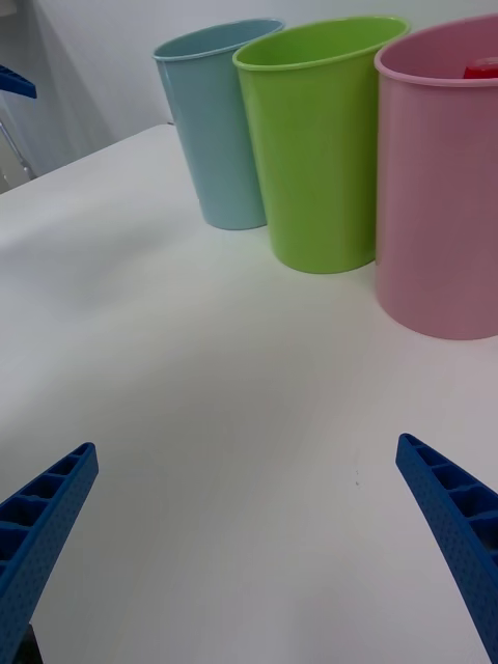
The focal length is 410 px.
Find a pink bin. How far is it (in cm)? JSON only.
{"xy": [438, 199], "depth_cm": 30.1}
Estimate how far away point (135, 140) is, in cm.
96.1
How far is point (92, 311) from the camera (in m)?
0.509
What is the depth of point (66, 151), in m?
1.530
